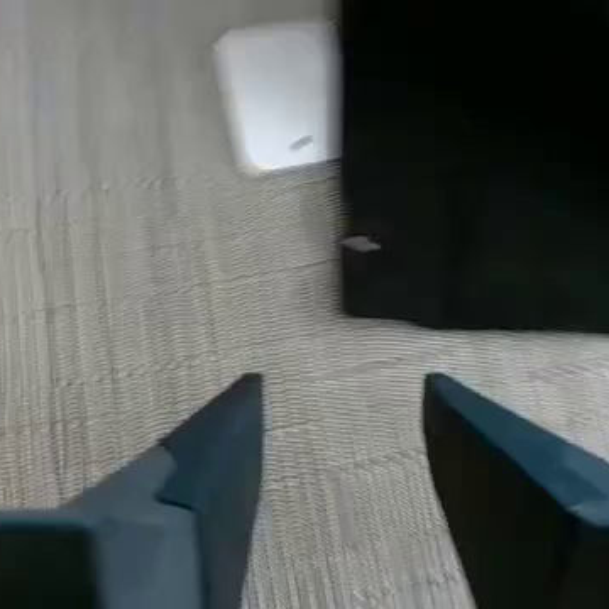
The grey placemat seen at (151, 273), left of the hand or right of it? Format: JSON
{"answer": "left"}
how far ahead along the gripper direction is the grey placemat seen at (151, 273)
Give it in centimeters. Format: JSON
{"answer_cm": 5.4}
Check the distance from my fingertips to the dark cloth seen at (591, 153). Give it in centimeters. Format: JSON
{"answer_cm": 11.8}
